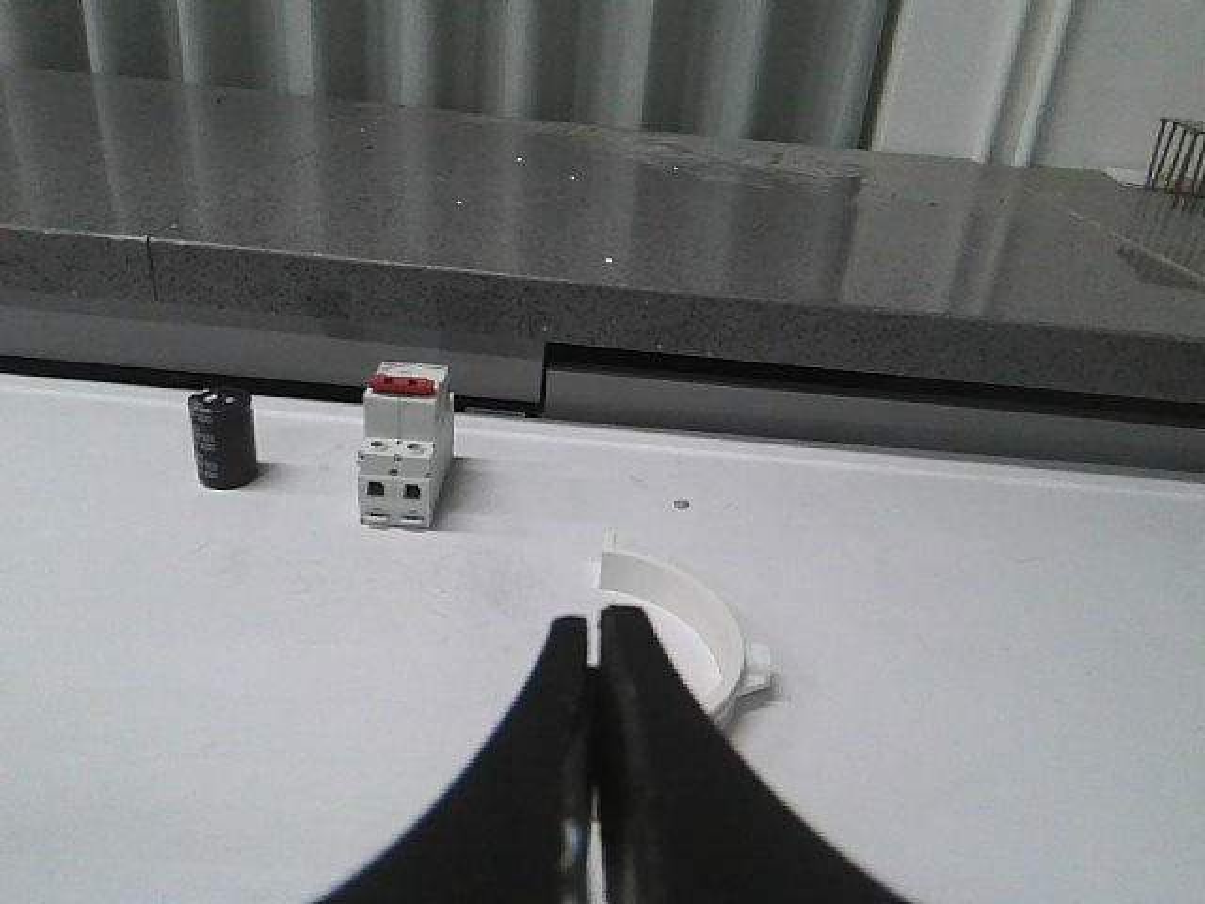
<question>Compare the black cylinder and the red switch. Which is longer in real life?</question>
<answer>the red switch</answer>
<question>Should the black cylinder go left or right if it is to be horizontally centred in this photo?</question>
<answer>right</answer>
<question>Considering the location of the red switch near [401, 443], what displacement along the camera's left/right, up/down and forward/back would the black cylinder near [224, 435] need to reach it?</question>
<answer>right by 91 mm, down by 4 mm, back by 12 mm</answer>
